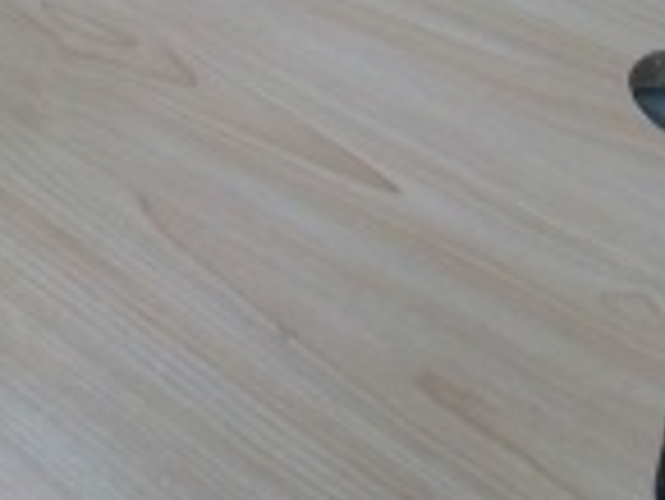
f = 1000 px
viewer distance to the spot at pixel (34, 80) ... 29.8 centimeters.
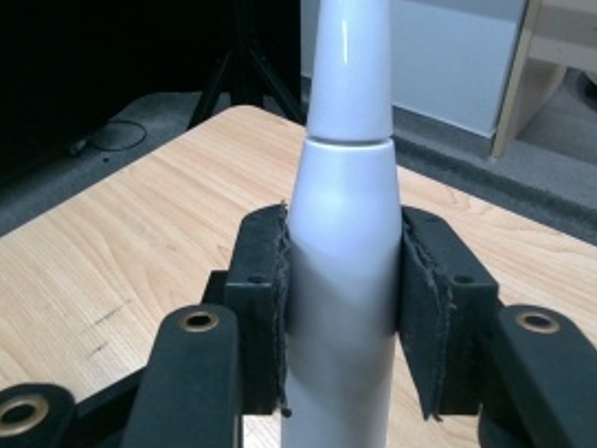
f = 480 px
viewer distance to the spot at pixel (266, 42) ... 147.4 centimeters.
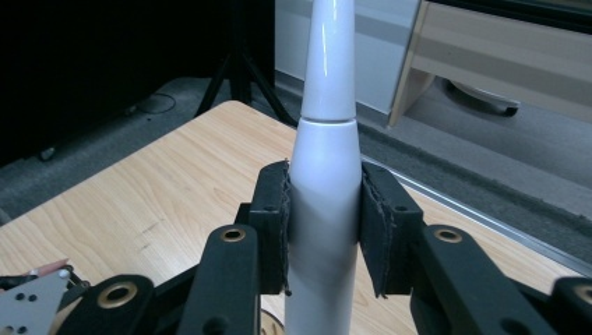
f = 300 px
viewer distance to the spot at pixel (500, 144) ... 139.3 centimeters.
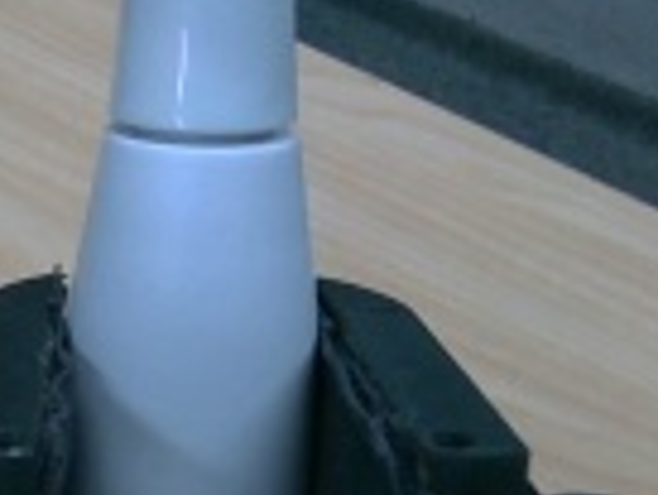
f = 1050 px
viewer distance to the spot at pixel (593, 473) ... 34.4 centimeters.
